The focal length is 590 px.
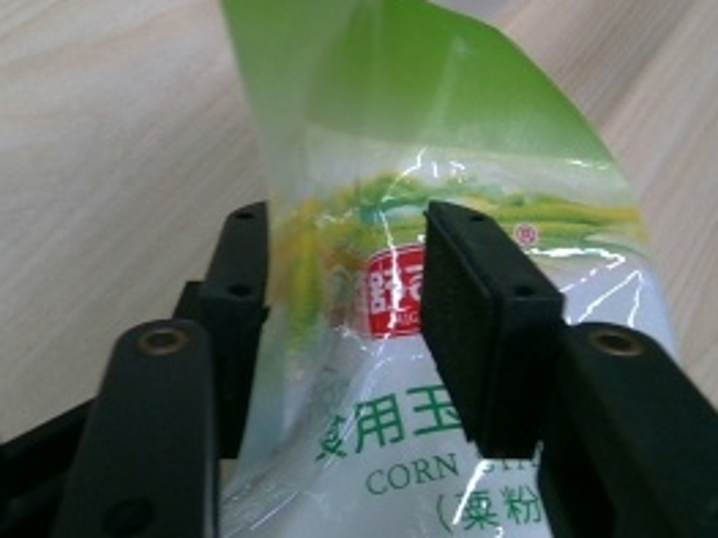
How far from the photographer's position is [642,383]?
0.227 ft

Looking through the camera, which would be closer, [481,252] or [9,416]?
[481,252]

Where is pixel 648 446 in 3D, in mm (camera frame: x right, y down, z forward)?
(28, 17, 60)

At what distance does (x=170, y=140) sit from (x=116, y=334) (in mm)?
52

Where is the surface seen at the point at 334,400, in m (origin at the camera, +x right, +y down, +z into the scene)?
(-0.005, 0.024, 0.109)

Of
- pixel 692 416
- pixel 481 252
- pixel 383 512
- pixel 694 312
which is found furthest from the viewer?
pixel 694 312

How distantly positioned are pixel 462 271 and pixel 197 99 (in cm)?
10.1

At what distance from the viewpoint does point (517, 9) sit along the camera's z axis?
21.1cm

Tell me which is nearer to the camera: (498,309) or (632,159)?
(498,309)

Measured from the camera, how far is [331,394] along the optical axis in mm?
109

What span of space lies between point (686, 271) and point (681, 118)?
6.1cm

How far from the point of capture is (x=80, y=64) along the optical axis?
0.482 feet

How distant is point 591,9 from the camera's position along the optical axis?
0.225 meters

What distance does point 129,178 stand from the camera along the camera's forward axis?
0.469 feet

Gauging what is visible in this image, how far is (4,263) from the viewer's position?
12.7 centimetres

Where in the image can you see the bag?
(419, 170)

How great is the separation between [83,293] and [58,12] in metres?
0.078

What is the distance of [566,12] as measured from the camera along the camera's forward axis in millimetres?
219
